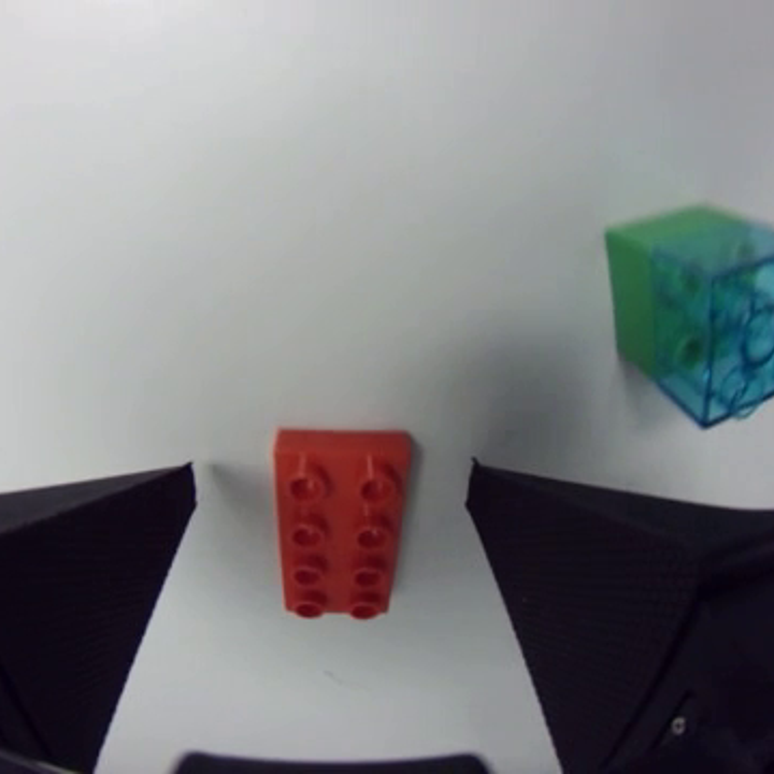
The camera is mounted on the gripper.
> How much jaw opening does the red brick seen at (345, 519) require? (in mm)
31 mm
